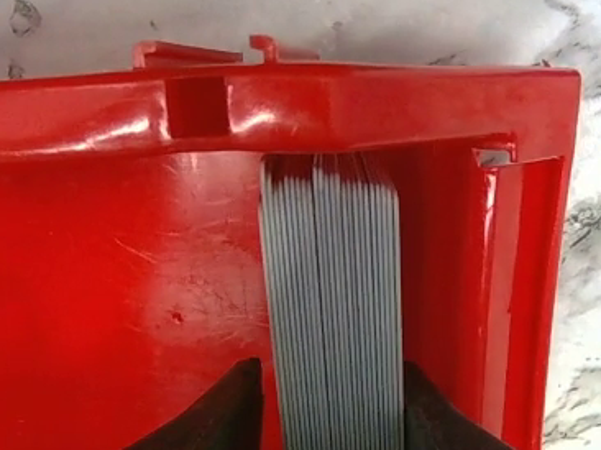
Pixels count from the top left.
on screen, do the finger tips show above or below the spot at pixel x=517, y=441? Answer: In the picture, the finger tips are above the spot at pixel x=517, y=441.
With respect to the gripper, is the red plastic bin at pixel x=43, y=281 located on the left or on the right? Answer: Going by the photo, left.
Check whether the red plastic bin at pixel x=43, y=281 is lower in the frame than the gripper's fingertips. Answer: No.
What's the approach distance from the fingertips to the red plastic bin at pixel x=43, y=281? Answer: Approx. 2.9 centimeters.
